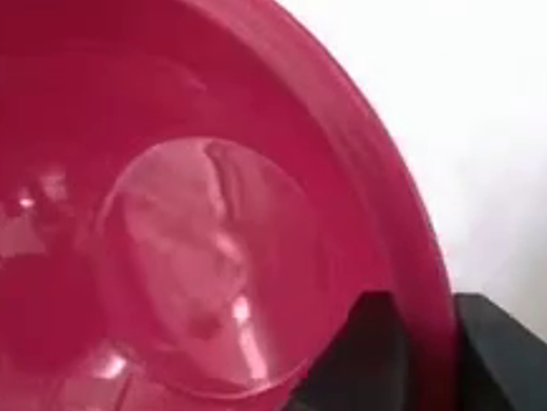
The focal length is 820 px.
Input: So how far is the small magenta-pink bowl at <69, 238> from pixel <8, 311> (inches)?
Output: Approximately 0.7 in.
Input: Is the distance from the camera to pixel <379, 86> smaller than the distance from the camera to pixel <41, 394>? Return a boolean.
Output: False
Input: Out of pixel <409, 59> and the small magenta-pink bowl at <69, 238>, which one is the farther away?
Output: Pixel <409, 59>, by depth.
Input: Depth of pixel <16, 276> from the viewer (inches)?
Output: Roughly 6.2 in from the viewpoint.
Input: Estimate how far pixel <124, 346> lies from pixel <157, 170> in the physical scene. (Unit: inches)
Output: Straight line: 1.3 in.
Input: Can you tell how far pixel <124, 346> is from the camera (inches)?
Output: Pixel <124, 346> sits about 6.2 in away.
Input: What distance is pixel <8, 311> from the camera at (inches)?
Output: Roughly 6.2 in from the viewpoint.
